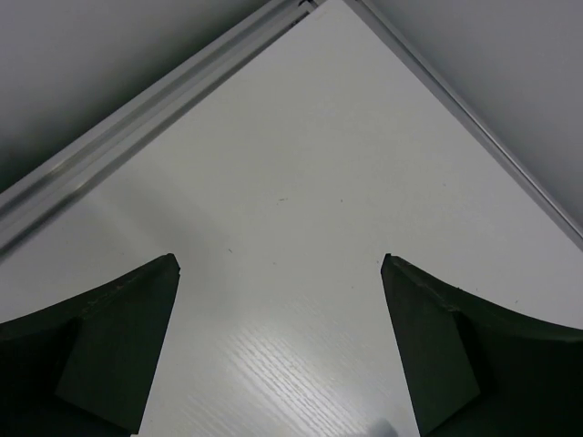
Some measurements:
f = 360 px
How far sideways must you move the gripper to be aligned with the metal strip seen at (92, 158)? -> About 6.9 inches to the left.
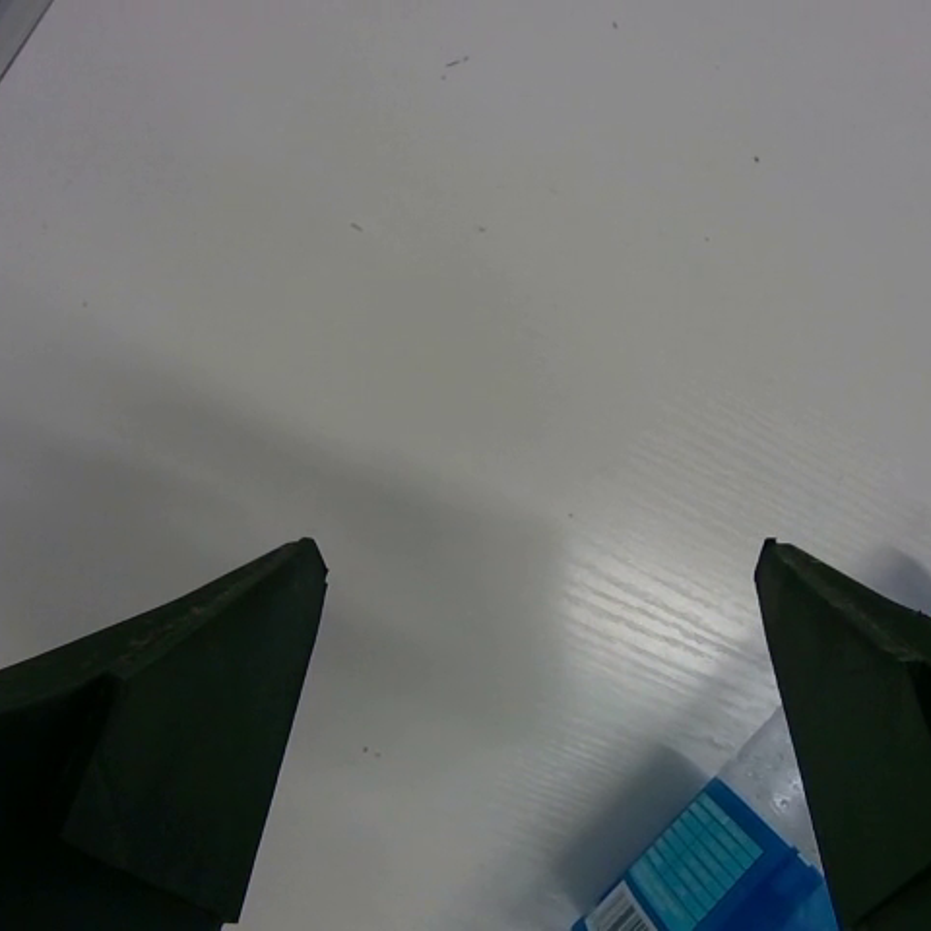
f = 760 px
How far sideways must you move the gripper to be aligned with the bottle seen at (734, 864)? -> About 2.0 inches to the right.
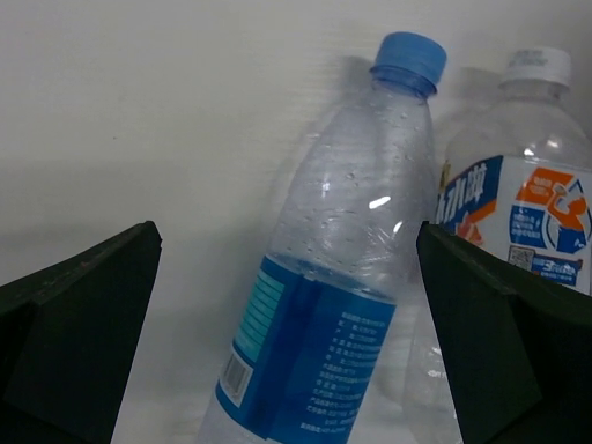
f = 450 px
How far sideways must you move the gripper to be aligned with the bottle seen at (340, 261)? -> About 0.8 inches to the right.
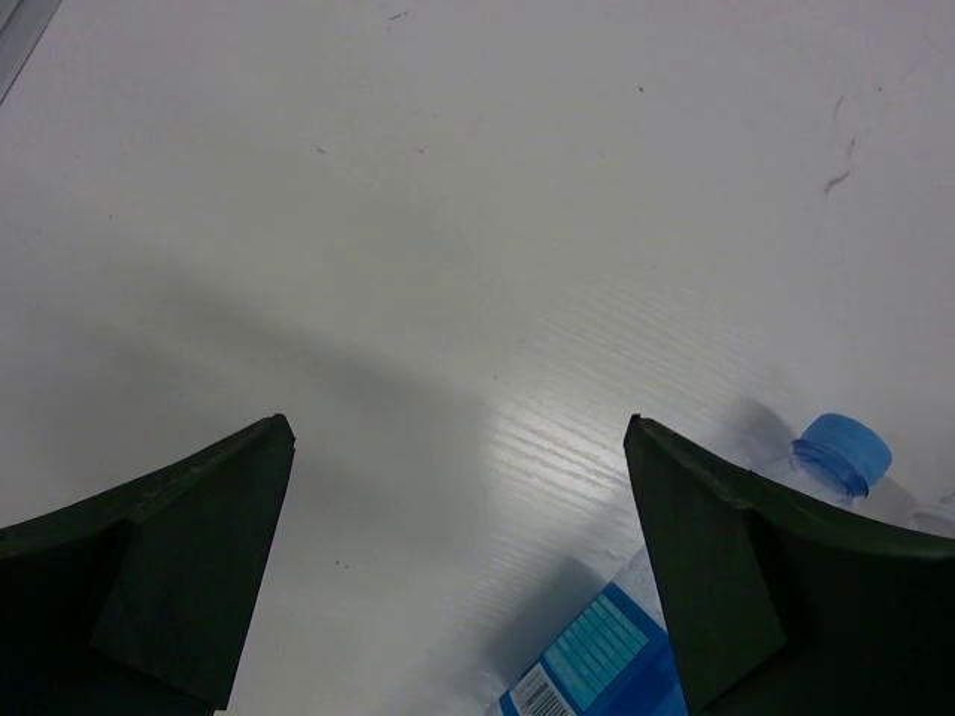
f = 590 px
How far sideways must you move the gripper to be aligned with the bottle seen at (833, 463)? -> About 5.9 inches to the right.
